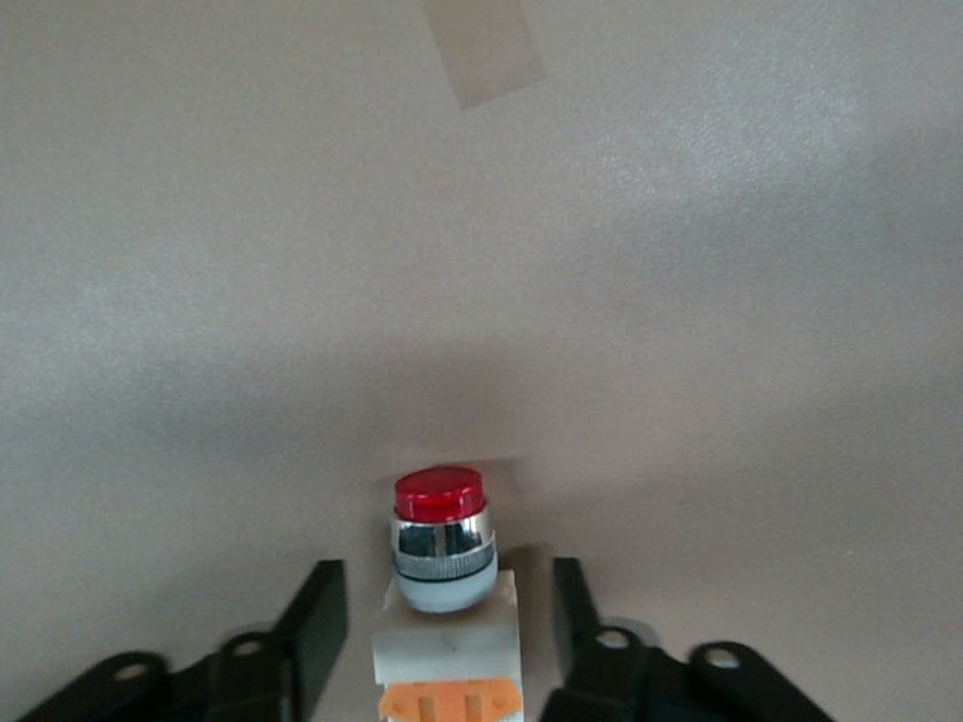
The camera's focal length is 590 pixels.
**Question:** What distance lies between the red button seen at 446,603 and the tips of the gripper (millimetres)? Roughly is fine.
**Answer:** 16

